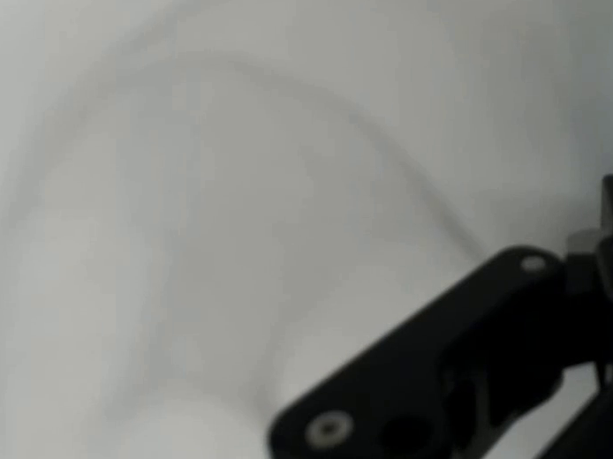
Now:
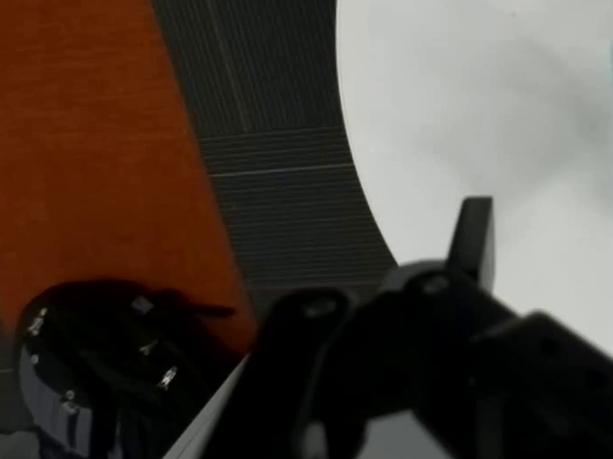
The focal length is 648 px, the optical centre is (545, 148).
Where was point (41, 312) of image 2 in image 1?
out of view
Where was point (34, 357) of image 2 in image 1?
out of view
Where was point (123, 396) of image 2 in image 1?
out of view
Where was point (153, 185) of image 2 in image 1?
out of view
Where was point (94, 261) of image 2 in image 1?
out of view
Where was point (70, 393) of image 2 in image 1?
out of view
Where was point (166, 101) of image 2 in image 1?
out of view
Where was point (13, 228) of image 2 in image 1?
out of view
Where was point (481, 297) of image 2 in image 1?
on the gripper
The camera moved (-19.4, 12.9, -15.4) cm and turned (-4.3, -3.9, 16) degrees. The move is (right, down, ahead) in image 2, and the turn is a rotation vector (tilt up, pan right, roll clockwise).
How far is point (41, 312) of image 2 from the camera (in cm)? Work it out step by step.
In image 1: out of view, so can't triangulate
Depth by eye: about 135.3 cm
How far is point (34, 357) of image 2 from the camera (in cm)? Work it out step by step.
In image 1: out of view, so can't triangulate
Depth by eye: about 133.9 cm
